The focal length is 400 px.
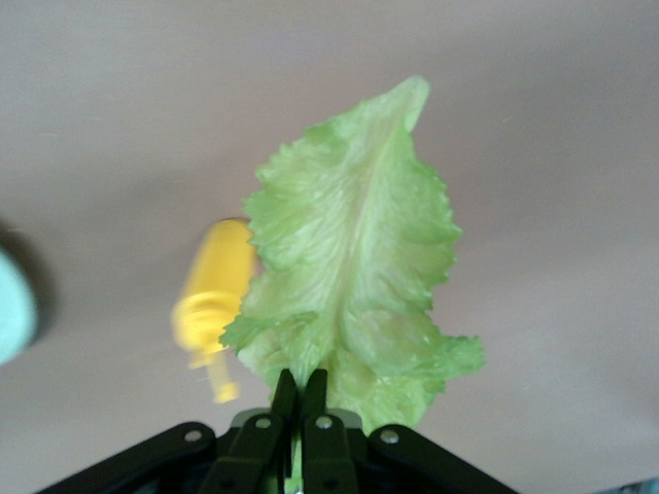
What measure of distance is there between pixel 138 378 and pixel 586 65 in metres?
0.58

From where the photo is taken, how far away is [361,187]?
0.14 m

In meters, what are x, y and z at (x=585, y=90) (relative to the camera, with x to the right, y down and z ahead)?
(0.238, -0.149, 0.371)

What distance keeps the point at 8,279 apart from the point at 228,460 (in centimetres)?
42.2

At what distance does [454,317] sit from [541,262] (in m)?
0.12

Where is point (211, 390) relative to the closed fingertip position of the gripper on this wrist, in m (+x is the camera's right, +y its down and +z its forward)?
(-0.142, 0.120, 0.339)

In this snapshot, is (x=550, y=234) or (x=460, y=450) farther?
(x=460, y=450)

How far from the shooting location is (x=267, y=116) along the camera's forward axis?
35.4cm

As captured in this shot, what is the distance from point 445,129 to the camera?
0.38 m

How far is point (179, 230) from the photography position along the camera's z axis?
39.6 centimetres

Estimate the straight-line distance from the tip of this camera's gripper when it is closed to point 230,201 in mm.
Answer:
263

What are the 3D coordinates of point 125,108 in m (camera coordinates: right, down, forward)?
(-0.177, -0.120, 0.338)

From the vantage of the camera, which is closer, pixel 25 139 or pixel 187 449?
pixel 187 449

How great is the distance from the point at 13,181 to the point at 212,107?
0.19 meters

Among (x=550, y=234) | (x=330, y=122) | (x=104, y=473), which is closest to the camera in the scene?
(x=104, y=473)

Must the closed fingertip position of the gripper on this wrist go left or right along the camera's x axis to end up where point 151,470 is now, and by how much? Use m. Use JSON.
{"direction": "left", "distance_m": 0.033}

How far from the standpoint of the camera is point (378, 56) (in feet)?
1.12

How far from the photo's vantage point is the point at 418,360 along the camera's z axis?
14.9cm

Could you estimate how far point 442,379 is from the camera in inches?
6.56

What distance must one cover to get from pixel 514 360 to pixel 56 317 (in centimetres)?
56.1

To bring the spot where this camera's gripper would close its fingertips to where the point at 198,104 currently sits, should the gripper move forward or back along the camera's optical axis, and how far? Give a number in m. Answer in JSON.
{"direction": "forward", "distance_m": 0.179}

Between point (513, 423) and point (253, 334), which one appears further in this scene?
point (513, 423)

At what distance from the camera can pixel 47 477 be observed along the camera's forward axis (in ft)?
1.80

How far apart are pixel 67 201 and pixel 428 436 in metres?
0.56

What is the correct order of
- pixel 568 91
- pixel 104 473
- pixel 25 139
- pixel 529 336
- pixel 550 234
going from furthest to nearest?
pixel 529 336, pixel 550 234, pixel 568 91, pixel 25 139, pixel 104 473

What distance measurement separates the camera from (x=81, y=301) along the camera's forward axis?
422 mm

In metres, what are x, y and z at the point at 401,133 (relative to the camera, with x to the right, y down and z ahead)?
(0.024, -0.041, 0.140)
